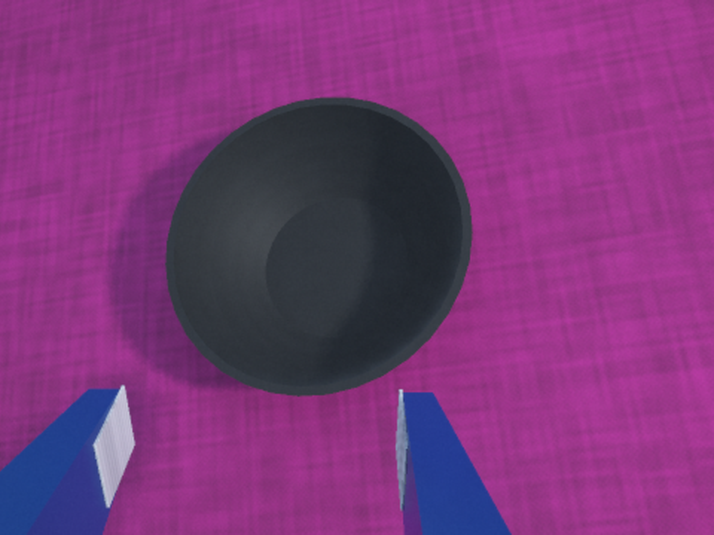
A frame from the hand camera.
Operator: Guess how far the bowl @ <319, 245> is from the lens. Use inches.
Robot: 10.1 inches.
Operator: What is the distance between the camera and the point at <708, 189>? Use inches.
Robot: 9.3 inches.
Operator: Along the viewing direction, how far away is the point at <128, 15>? Use inches.
Robot: 12.6 inches.
Operator: distance camera the point at <622, 251>
Use inches.
Robot: 9.3 inches.
Operator: Compute the depth of the point at <101, 168> in camera coordinates. Use inches.
Robot: 11.6 inches.
